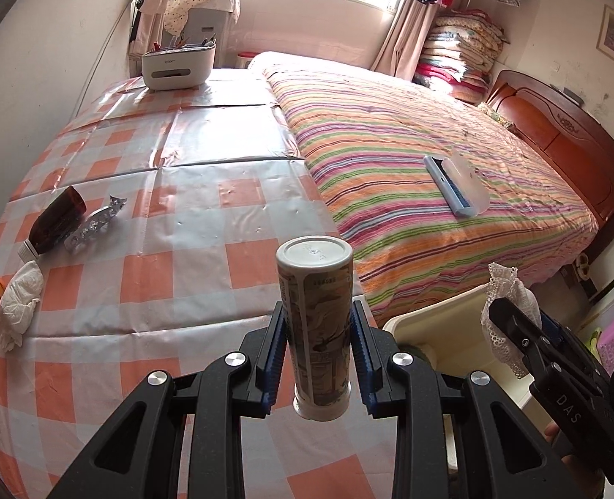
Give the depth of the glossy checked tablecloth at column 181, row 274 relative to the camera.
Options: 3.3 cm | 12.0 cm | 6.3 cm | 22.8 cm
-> 22.8 cm
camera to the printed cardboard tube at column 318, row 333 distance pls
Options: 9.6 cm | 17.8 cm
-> 9.6 cm
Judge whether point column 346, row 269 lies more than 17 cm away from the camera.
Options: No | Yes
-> No
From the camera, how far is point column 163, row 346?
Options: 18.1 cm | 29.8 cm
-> 18.1 cm
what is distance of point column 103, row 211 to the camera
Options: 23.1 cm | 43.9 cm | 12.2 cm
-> 23.1 cm
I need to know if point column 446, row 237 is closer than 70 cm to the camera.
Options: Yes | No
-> Yes
